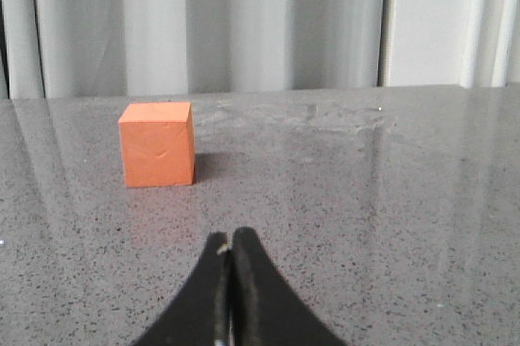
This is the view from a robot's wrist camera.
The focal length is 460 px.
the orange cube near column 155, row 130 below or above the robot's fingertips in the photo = above
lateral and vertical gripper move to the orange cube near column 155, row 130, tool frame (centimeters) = 7 to the left, 6 down
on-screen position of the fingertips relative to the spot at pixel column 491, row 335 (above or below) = above
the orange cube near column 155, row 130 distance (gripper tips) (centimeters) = 30
